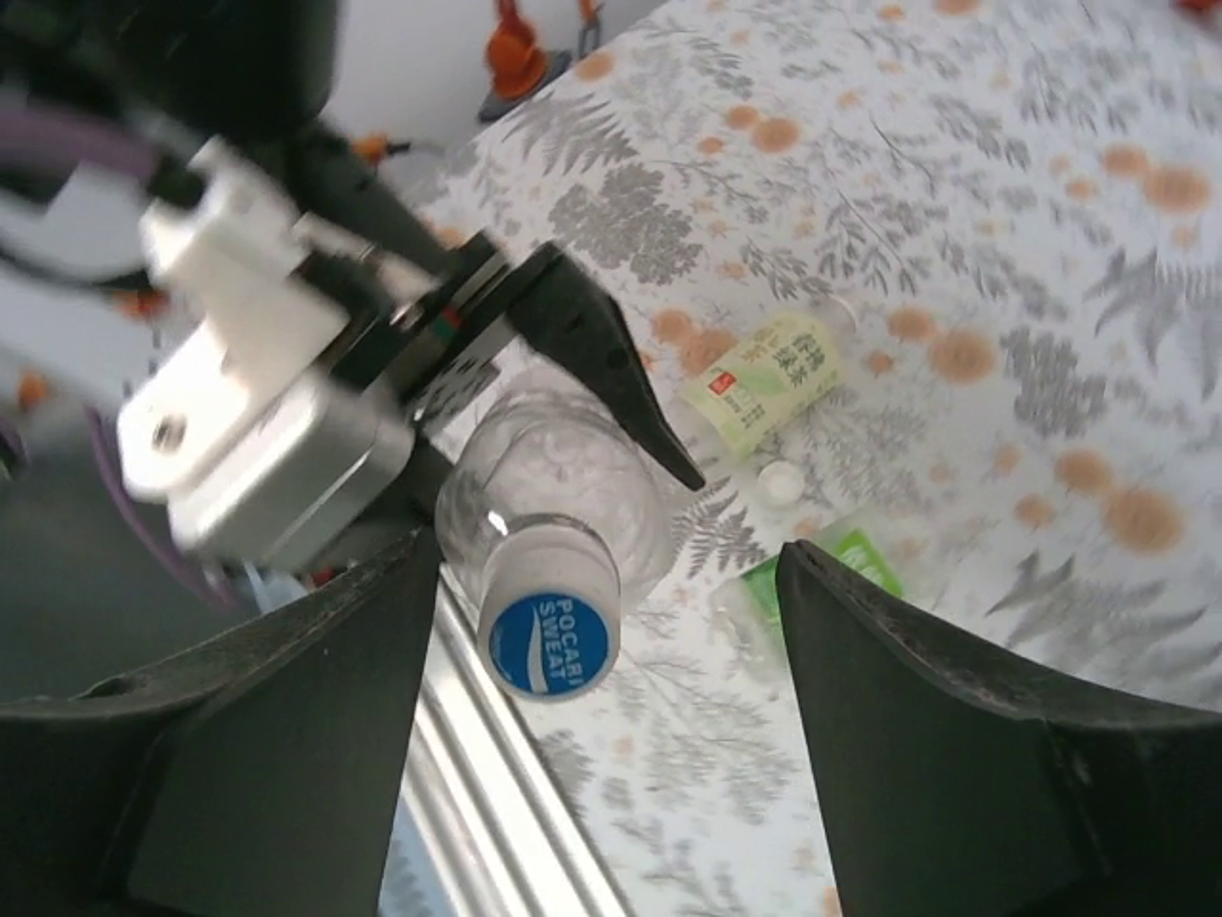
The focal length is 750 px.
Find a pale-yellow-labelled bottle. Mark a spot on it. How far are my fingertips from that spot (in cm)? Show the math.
Where the fingertips would meet: at (605, 552), depth ≈ 14.9 cm
Pale-yellow-labelled bottle: at (774, 373), depth ≈ 47.9 cm
Ahead = object depth − fingertip depth = 47.9 − 14.9 = 33.0 cm
Right of the fingertips ≈ 10.3 cm
Down from the fingertips ≈ -7.1 cm
Total distance = √(ahead² + right² + down²) = √(33.0² + 10.3² + (-7.1)²) = 35.3 cm
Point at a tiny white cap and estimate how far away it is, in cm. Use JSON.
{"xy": [779, 480], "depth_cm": 50.1}
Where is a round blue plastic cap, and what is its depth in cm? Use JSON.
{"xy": [550, 637], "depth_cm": 15.1}
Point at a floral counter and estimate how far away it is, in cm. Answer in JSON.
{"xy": [993, 230], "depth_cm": 54.3}
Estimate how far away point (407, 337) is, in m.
0.14
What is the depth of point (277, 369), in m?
0.13
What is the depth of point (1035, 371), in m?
0.49
